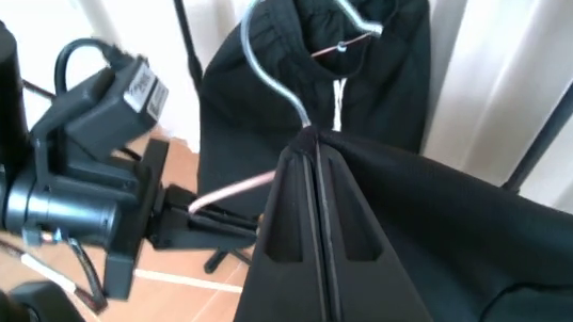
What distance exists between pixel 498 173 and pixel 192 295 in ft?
3.383

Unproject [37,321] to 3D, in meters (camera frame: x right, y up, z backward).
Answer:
(-0.282, -0.182, -0.377)

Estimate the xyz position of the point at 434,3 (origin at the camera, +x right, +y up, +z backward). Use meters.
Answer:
(0.276, 0.292, -0.641)

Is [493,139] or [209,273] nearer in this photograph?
[493,139]

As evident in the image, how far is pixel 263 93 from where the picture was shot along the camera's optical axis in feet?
1.891

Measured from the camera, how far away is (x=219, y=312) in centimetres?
116.5

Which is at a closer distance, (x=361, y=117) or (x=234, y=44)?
(x=234, y=44)

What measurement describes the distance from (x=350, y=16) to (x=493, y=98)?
36.3 cm

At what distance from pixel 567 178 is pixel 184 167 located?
146.6 cm

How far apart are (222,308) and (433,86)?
3.169 feet

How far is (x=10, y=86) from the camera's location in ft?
0.671

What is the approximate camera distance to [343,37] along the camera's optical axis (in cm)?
59.0

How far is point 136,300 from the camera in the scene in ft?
3.918

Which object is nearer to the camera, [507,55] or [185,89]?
[507,55]

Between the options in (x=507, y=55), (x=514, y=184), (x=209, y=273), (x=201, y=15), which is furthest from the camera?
(x=209, y=273)

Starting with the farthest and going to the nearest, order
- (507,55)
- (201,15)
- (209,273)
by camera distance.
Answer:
(209,273), (201,15), (507,55)

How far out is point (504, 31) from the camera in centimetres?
60.1

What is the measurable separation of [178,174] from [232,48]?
1227 mm

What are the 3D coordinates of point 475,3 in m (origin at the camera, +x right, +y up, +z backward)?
(0.311, 0.259, -0.567)

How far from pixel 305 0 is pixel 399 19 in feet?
0.587

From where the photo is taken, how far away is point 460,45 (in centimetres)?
62.5

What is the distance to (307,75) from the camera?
1.875 feet

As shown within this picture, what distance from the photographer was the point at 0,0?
113.6cm
